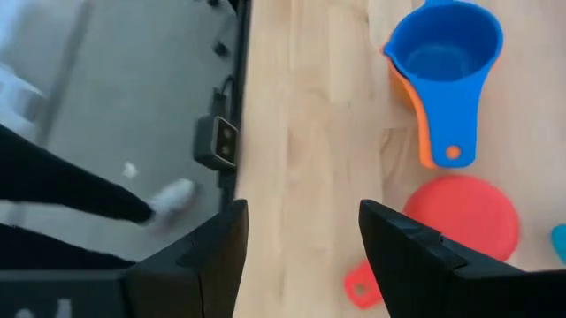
**Question:** Find the left/right offset of the dark blue measuring cup at x=443, y=48 relative to the tips of the gripper.
**Answer:** right: 131 millimeters

**Question:** Does the TCP fall short of the dark blue measuring cup at x=443, y=48 after 260 millimeters along its heading? Yes or no?
**Answer:** no

